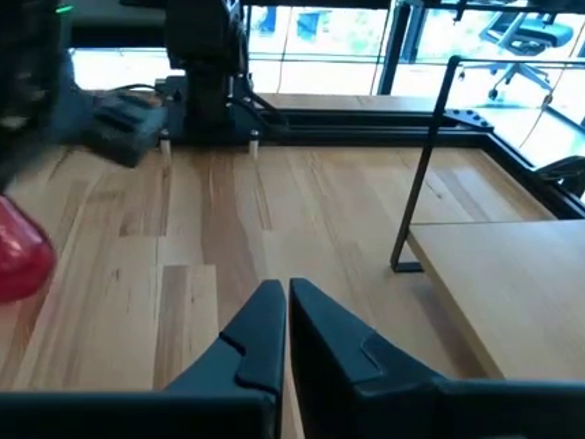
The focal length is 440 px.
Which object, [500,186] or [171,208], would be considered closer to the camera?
[171,208]

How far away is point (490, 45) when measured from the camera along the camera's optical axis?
332.9 centimetres

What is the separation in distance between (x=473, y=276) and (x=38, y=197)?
1.311ft

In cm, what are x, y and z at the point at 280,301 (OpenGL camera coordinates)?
(-0.3, -1.6, -8.9)

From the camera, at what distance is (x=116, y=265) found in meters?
0.36

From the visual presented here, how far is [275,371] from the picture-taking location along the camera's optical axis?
0.206ft

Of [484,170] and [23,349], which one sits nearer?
[23,349]

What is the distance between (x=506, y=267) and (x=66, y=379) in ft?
1.05

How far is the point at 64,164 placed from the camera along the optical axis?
1.565 feet

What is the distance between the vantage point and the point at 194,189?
1.532 feet

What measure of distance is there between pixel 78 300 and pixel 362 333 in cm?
30.7

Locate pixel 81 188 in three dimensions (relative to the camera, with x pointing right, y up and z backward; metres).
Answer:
(-0.222, 0.033, -0.444)

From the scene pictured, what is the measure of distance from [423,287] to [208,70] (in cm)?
32.9

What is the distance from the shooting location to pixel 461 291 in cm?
32.0

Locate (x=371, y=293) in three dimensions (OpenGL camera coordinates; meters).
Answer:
(0.063, -0.060, -0.372)

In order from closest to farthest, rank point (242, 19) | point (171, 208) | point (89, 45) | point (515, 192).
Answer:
point (171, 208), point (242, 19), point (515, 192), point (89, 45)

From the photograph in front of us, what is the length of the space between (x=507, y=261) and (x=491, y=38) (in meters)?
3.46

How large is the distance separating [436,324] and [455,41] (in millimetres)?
3511

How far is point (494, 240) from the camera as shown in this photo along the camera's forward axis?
37.4 cm

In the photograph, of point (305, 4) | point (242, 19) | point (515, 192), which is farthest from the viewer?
point (305, 4)

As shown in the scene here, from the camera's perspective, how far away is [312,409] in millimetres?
79

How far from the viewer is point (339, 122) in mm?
620

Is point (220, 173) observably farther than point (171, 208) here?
Yes
